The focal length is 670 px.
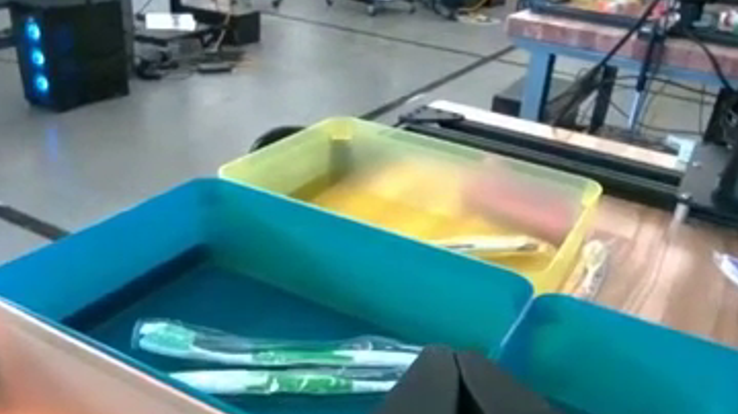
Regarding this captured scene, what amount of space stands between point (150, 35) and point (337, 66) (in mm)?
1135

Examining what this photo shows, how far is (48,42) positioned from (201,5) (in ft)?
5.646

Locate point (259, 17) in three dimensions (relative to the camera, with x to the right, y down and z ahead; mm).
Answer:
(-787, -1359, 4997)

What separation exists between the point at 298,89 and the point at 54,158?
1.493m

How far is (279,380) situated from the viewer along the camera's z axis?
1.238ft

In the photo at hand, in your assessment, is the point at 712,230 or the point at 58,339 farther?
the point at 712,230

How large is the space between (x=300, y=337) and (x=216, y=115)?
3140 millimetres

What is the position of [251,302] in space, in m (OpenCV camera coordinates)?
(-0.082, 0.067, 0.465)

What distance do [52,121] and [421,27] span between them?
303.5 centimetres

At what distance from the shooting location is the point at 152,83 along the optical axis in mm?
3875

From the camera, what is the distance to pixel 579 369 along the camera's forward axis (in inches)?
14.82

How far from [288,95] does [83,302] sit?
136.14 inches

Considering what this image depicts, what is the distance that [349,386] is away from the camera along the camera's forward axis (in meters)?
0.383

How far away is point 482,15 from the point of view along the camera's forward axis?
18.929ft

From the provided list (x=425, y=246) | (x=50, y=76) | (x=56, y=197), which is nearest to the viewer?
(x=425, y=246)

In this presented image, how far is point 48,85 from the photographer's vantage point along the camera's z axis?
330.6cm

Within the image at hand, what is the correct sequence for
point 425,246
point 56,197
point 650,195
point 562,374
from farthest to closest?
point 56,197
point 650,195
point 425,246
point 562,374

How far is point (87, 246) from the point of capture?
1.342 feet

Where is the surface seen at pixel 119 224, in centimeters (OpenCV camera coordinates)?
(-15.8, 1.2, 42.9)

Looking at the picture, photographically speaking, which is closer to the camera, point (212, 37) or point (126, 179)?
point (126, 179)

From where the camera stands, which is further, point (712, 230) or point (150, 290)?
point (712, 230)

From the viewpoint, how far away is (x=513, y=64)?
448.9 cm

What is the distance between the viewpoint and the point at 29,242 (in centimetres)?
220.4
